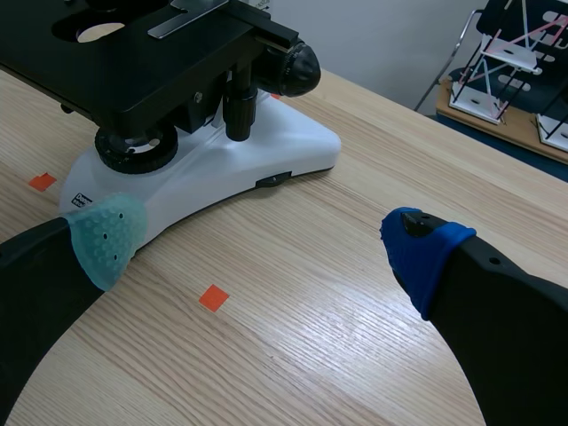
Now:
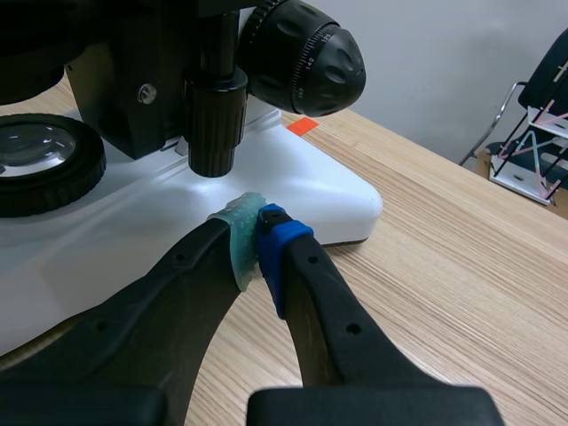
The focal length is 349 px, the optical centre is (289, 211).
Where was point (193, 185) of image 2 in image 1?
[226, 145]
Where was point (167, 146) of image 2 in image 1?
[207, 122]
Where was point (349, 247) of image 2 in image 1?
[322, 173]
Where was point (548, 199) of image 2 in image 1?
[498, 118]
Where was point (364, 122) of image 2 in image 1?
[331, 77]
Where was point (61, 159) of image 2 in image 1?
[156, 143]
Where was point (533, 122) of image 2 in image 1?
[484, 51]
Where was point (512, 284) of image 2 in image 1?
[429, 188]
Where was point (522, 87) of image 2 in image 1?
[479, 14]
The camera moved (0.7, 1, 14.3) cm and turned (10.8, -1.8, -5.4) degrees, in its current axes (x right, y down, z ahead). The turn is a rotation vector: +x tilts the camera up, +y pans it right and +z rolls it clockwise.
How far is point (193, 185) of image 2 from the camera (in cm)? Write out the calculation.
Match in image 1: (226, 145)
Lens distortion: small
Corrected for the turn = (226, 145) rotated by (-10.8, 1.8, 5.4) degrees = (242, 207)
Parallax in x = 242 − 193 = 49 px
Pixels from centre = 242 − 289 = -47 px
Depth = (focal length × move right − pixels from centre × move ahead) / parallax = (349 × 0.7 − (-47) × 14.3) / 49 = (244.3 − (-672.1)) / 49 = 916.4 / 49 = 18.7 cm
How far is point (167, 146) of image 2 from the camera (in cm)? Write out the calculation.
Match in image 1: (207, 122)
Lens distortion: small
Corrected for the turn = (207, 122) rotated by (-10.8, 1.8, 5.4) degrees = (226, 183)
Parallax in x = 226 − 167 = 59 px
Pixels from centre = 226 − 289 = -63 px
Depth = (focal length × move right − pixels from centre × move ahead) / parallax = (349 × 0.7 − (-63) × 14.3) / 59 = (244.3 − (-900.9)) / 59 = 1145.2 / 59 = 19.4 cm
